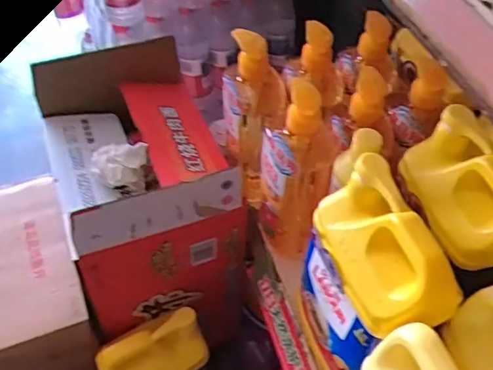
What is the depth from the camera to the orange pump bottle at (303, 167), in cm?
62.3
